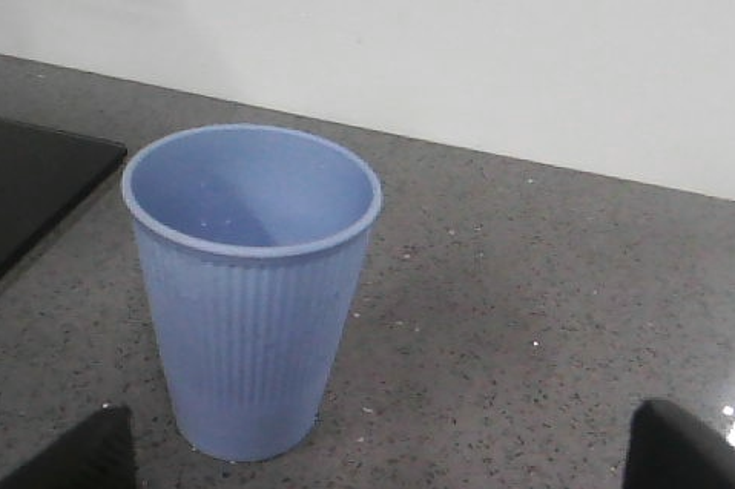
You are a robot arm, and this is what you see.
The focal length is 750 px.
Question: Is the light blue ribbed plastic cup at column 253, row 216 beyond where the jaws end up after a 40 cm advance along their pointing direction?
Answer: nope

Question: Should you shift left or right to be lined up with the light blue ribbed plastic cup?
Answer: left

